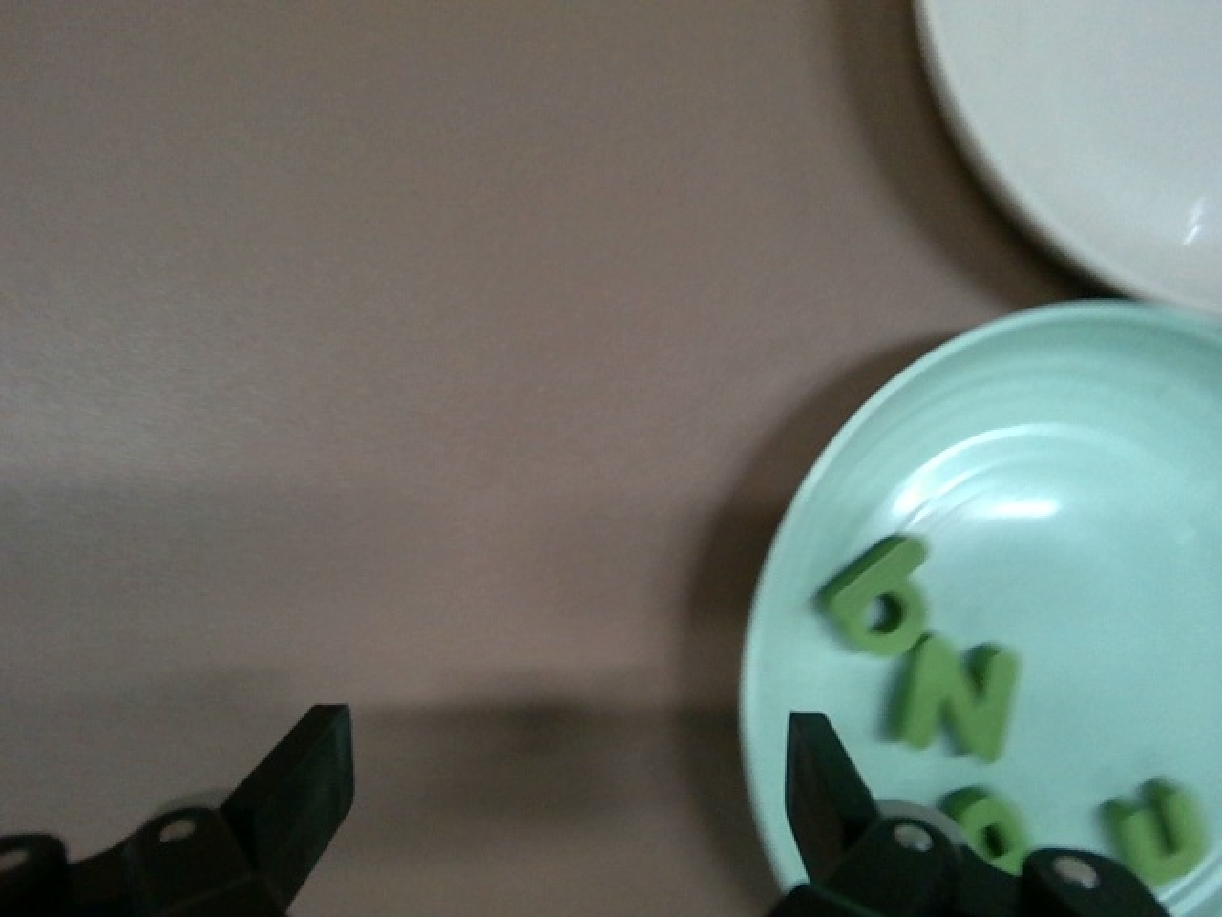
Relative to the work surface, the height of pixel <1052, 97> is 0.0cm.
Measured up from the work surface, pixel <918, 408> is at 1.7cm.
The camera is 20.0cm above the work surface.
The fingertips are 3.4cm off the work surface.
